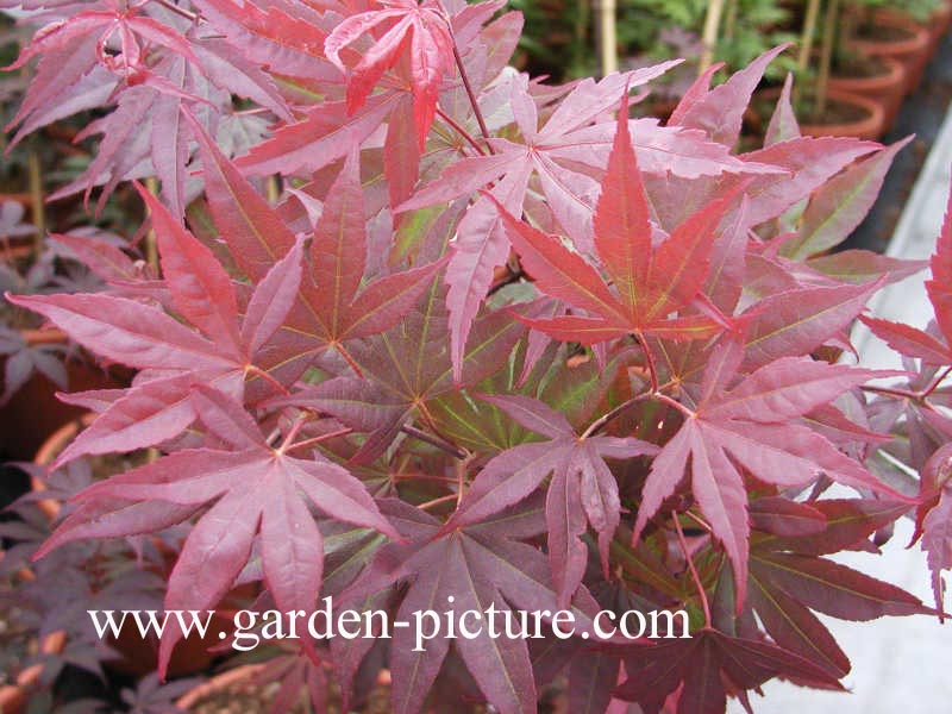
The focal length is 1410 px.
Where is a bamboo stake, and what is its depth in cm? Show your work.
Position in the image: (151, 232)
Edges: (151, 176), (156, 274)
Size in the image = √((156 - 151)² + (274 - 176)²) = 98 px
Real size ≈ 8.3 cm
Distance = focal length · real size / size in the image = 1410 · 8.3 / 98 = 119.4 cm
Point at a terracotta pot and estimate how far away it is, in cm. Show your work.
Position in the image: (850, 127)
Edges: (800, 126), (884, 116)
Size in the image = √((884 - 800)² + (126 - 116)²) = 85 px
Real size ≈ 12.6 cm
Distance = focal length · real size / size in the image = 1410 · 12.6 / 85 = 209.0 cm
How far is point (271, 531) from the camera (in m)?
0.622
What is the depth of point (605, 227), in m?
0.623
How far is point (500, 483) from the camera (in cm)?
65.3
